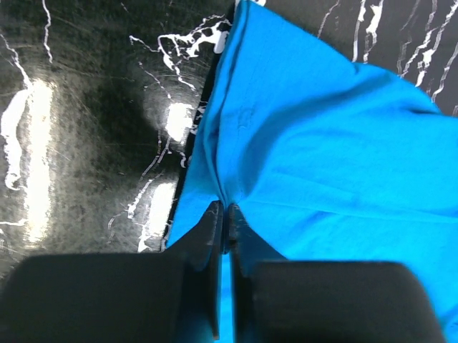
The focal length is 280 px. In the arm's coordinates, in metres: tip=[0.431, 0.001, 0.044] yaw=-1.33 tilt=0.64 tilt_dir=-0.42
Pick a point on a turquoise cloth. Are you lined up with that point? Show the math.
Turquoise cloth: at (334, 155)
Spot straight below the gripper: (209, 190)
Error right in the image: about 0.096 m
Error up in the image: about 0.013 m
Image right, in the arm's axes = (cos(yaw), sin(yaw)) = (cos(-1.33), sin(-1.33)) = (0.238, -0.971)
Image up, in the arm's axes = (-sin(yaw), cos(yaw)) = (0.971, 0.238)
Move = error right * image right + error up * image up = 0.096 * (0.238, -0.971) + 0.013 * (0.971, 0.238) = (0.035, -0.090) m
Goal = tip + move = (0.431, 0.001) + (0.035, -0.090) = (0.466, -0.089) m
Distance to move = sqrt(0.035^2 + (-0.090)^2) = 0.097 m
Lined up (within 0.02 m)? 0.097 >= 0.02, so no
